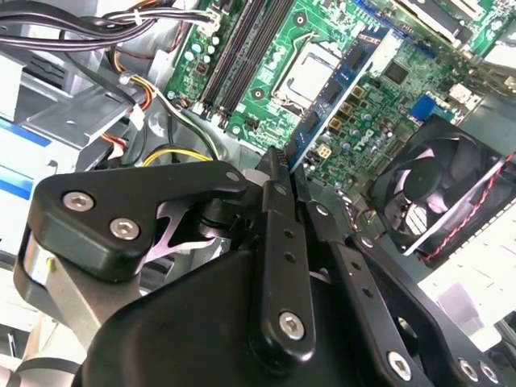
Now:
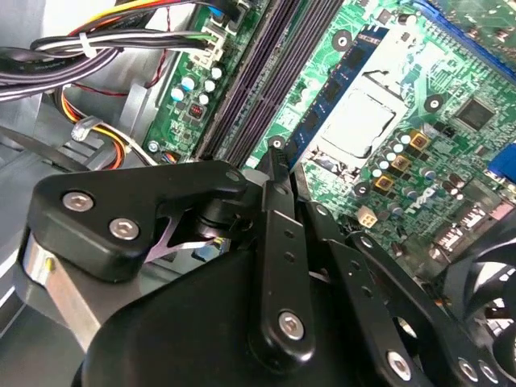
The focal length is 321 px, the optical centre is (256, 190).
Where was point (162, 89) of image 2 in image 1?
[178, 54]
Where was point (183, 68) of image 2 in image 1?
[193, 38]
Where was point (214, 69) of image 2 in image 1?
[214, 38]
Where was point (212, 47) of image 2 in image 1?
[213, 21]
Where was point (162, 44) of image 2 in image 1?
[182, 17]
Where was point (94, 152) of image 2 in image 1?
[132, 94]
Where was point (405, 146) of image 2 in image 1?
[348, 95]
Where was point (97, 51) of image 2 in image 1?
[143, 20]
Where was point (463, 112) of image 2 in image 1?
[387, 71]
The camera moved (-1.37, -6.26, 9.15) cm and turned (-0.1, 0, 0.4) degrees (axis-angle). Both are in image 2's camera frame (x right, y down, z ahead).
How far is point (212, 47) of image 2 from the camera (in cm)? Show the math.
Match in image 1: (213, 21)
Lens distortion: small
Without the rotation = (213, 21) rotated by (0.1, 0, -0.4) degrees = (212, 21)
Shift in y = 21 - 47 = -26 px
Pixels from centre = 21 - 190 = -169 px
Depth = (focal length * move down - pixels from centre * move ahead) / shift = (321 * (-6.26) - (-169) * 9.15) / (-26) = (-2009.46 - (-1546.35)) / (-26) = -463.11 / (-26) = 17.8 cm
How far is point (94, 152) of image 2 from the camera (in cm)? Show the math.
Match in image 1: (132, 94)
Lens distortion: small
Without the rotation = (132, 94) rotated by (0.1, 0, -0.4) degrees = (131, 94)
Shift in y = 94 - 152 = -58 px
Pixels from centre = 94 - 190 = -96 px
Depth = (focal length * move down - pixels from centre * move ahead) / shift = (321 * (-6.26) - (-96) * 9.15) / (-58) = (-2009.46 - (-878.4)) / (-58) = -1131.06 / (-58) = 19.5 cm
